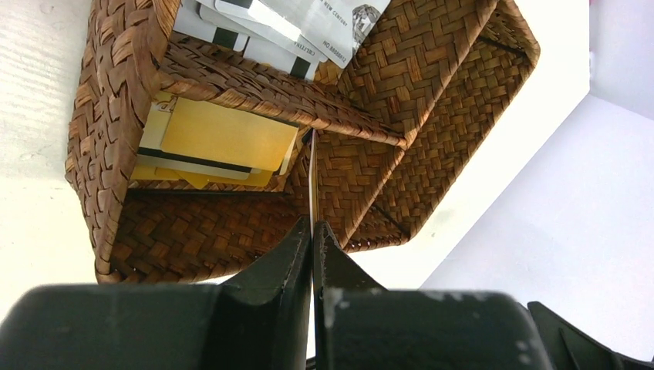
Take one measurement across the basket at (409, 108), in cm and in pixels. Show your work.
Real size ~ 28.0 cm
Edge pixels: (69, 141), (481, 141)
Size in the image = 481 - 69 = 412 px
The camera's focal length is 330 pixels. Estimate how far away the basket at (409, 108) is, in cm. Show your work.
Distance = focal length * real size / size in the image = 330 * 28.0 / 412 = 22.4 cm
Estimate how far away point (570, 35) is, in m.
0.435
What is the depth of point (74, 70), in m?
0.151
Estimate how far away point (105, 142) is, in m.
0.122
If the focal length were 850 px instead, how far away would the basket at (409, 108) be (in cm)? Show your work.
Distance = focal length * real size / size in the image = 850 * 28.0 / 412 = 57.8 cm
